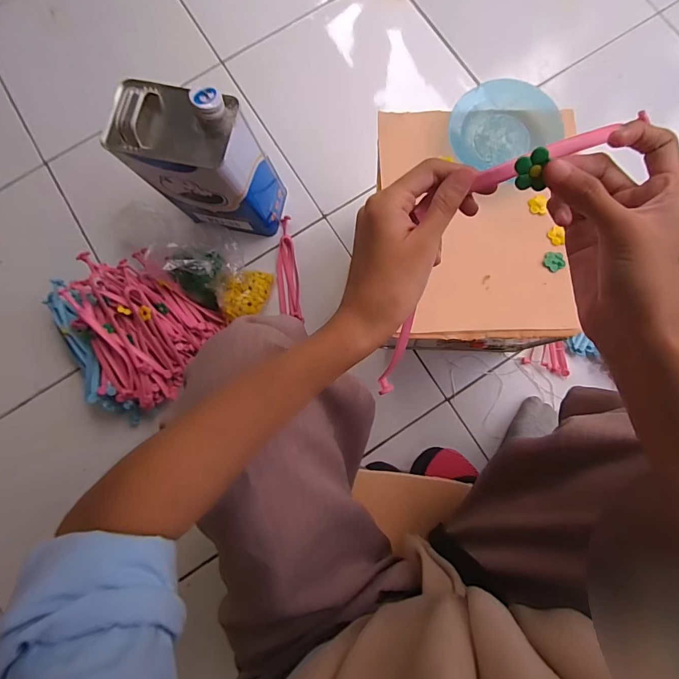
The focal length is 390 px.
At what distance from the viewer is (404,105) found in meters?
0.732

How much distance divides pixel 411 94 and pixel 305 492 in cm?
75.0

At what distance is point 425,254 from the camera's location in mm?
223

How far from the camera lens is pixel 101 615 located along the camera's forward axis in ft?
0.705

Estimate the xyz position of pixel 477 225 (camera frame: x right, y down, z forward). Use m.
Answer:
(0.158, -0.130, 0.418)

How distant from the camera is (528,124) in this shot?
1.400ft

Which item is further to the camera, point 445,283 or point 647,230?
point 445,283

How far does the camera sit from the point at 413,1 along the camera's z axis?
724mm

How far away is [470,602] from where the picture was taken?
0.264 metres

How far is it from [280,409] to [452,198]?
164 millimetres

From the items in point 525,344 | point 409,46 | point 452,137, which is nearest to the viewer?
point 452,137

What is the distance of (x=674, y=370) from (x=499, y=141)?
359 millimetres

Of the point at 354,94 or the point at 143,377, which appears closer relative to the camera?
the point at 143,377

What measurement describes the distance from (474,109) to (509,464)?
1.337 ft

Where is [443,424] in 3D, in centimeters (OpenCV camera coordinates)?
(17.9, 14.1, 65.3)

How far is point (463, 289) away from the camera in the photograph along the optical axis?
438mm

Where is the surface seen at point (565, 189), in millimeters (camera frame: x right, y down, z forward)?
(121, -81, 191)

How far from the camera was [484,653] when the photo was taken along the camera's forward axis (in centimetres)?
20.0

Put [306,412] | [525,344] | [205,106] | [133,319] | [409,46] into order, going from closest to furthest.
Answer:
[306,412] → [205,106] → [525,344] → [133,319] → [409,46]

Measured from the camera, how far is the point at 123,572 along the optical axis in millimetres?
229

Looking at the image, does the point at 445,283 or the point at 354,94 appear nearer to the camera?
the point at 445,283

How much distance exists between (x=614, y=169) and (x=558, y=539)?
1.059 ft

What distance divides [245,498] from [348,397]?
0.114 meters
